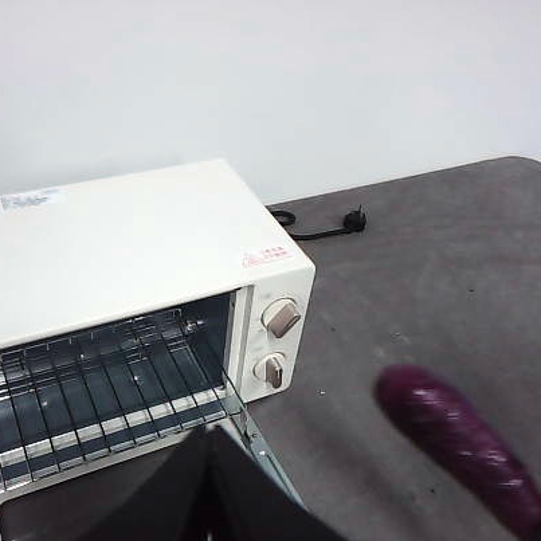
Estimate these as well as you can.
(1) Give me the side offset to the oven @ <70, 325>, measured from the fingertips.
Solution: left by 109 mm
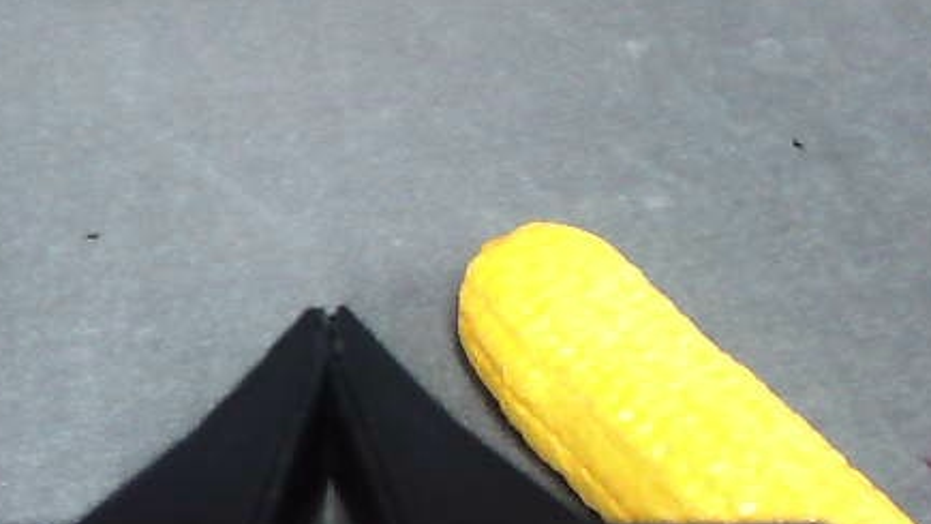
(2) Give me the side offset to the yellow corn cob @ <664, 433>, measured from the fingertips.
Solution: right by 63 mm
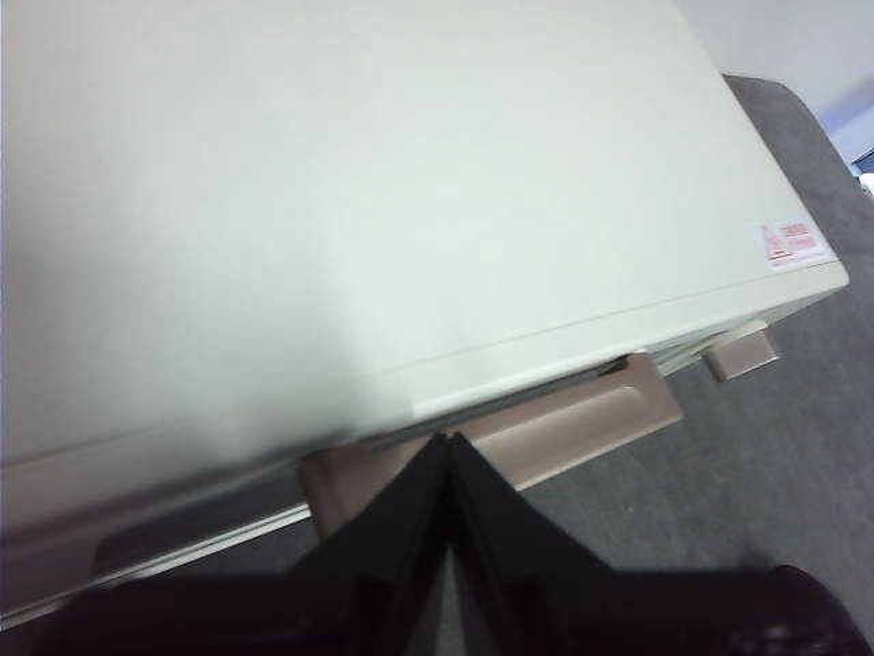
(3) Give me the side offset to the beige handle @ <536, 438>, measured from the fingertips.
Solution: right by 25 mm
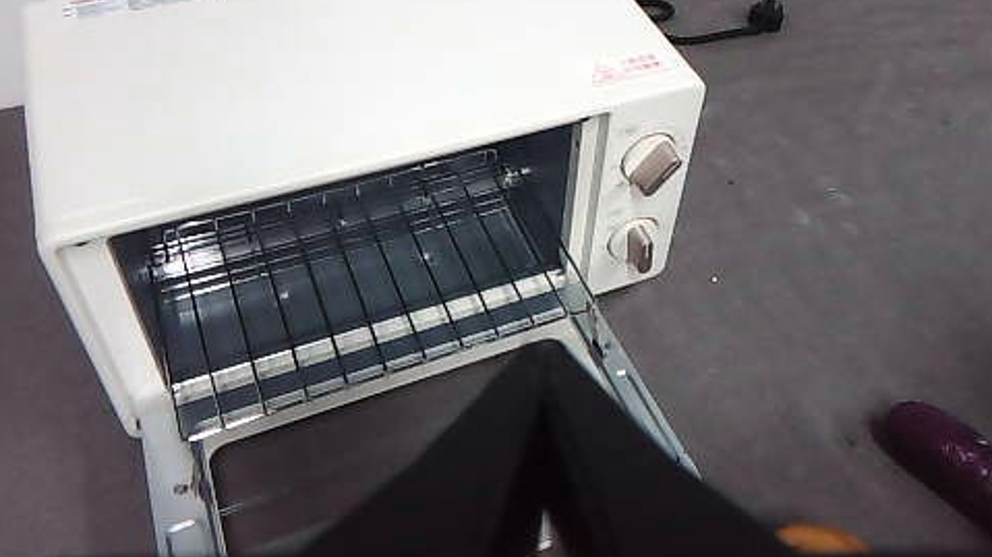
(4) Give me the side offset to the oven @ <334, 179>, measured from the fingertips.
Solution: left by 107 mm
